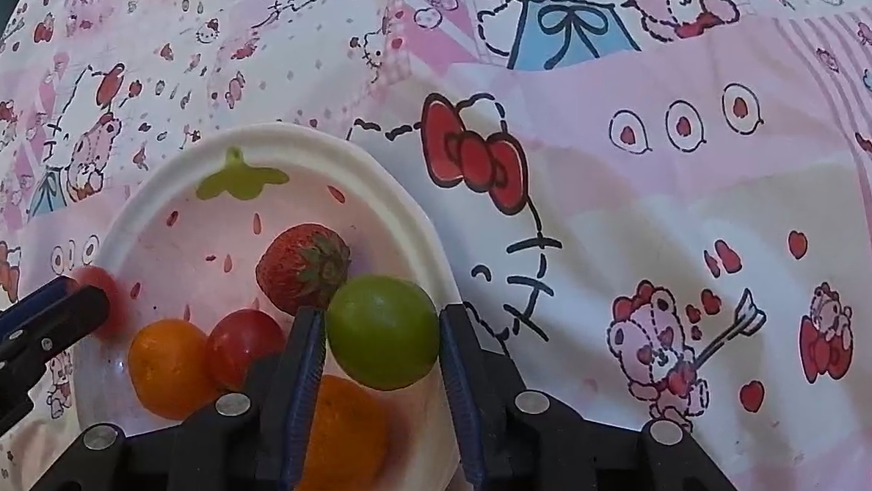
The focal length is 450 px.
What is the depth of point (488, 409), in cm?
7.5
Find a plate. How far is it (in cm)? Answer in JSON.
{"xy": [183, 248], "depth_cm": 20.8}
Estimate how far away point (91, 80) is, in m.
0.293
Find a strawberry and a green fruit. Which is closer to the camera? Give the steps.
Strawberry: pixel (301, 267), depth: about 15.5 cm
Green fruit: pixel (382, 320), depth: about 11.1 cm
Depths: 11.1 < 15.5
Closer to the camera: green fruit
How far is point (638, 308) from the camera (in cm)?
11.6
